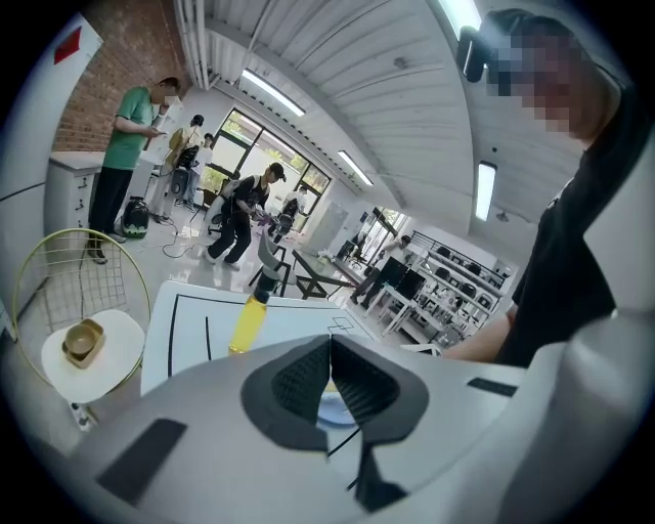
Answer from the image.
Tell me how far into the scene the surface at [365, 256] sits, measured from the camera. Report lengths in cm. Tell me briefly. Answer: Looking through the camera, the surface at [365, 256] is about 475.0cm away.
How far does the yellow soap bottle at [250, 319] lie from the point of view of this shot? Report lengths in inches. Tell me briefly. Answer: The estimated depth of the yellow soap bottle at [250, 319] from the camera is 9.8in.
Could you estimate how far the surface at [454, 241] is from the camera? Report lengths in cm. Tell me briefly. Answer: The surface at [454, 241] has a depth from the camera of 413.9cm.
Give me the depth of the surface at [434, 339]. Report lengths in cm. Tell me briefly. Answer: Relative to the camera, the surface at [434, 339] sits at a depth of 269.2cm.
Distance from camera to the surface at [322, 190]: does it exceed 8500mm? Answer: no
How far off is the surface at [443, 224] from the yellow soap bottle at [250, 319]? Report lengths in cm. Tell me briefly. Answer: The distance from the yellow soap bottle at [250, 319] to the surface at [443, 224] is 448.6cm.
